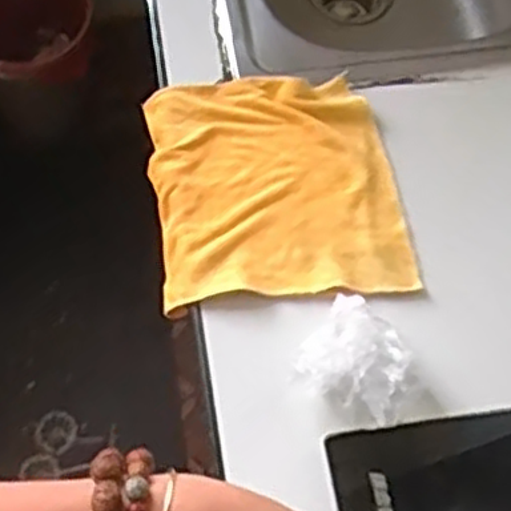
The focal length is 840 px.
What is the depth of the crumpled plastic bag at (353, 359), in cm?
65.1
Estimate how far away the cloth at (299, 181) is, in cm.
75.8
